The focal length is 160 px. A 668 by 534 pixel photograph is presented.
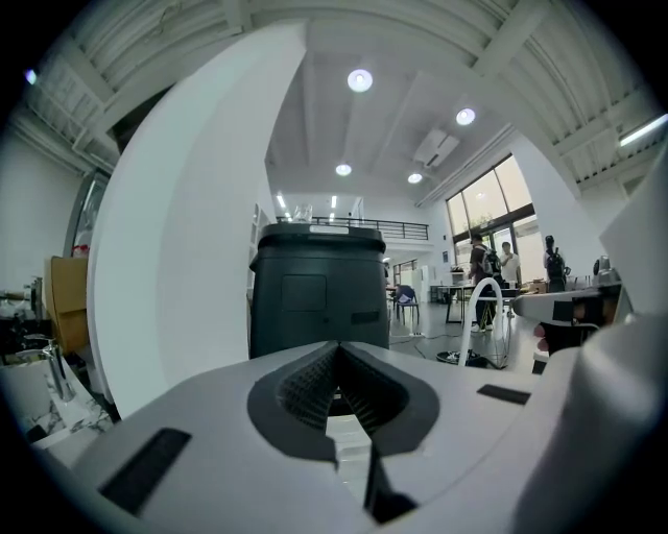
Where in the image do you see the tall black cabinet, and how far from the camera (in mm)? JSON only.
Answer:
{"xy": [317, 293], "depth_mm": 527}

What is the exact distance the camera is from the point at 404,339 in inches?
82.63

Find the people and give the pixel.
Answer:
(507,263)

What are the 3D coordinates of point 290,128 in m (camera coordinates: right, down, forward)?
(-1.361, -4.073, 3.758)

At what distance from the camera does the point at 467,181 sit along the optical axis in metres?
4.273

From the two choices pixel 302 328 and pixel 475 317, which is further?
pixel 475 317

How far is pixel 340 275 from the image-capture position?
0.552m

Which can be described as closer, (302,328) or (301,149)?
(302,328)

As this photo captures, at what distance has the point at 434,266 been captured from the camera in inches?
218.97

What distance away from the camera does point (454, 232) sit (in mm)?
5372

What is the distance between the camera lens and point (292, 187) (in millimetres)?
5389

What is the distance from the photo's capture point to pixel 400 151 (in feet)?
14.264

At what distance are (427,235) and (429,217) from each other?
2.597ft

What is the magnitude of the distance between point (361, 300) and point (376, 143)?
5.483 metres

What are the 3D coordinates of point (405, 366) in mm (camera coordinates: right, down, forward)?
(35, 51, 67)

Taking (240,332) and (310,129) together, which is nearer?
(240,332)

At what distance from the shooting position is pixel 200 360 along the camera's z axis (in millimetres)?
169

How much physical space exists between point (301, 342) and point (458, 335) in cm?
257.0

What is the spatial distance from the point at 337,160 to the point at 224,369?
611.8cm
